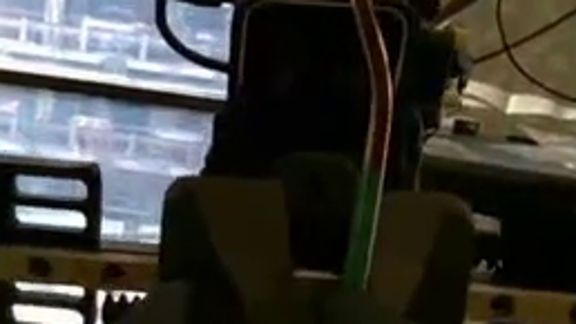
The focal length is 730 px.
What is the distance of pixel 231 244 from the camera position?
17.3 centimetres

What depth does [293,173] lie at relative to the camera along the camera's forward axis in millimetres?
207

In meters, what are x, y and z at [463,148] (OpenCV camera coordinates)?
(0.237, -0.017, 1.049)

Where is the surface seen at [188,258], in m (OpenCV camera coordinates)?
(-0.025, 0.024, 0.175)

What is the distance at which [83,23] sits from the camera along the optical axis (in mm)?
3068

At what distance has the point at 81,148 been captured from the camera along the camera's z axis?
3.120 m

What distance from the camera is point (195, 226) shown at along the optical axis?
175 millimetres

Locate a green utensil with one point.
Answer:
(358, 240)

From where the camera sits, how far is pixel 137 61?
3111 millimetres

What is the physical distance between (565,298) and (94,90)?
10.024ft

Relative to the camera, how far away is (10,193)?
194 millimetres

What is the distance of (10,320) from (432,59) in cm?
14.1

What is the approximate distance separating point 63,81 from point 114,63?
23.9 cm

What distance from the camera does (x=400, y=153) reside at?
0.216 m
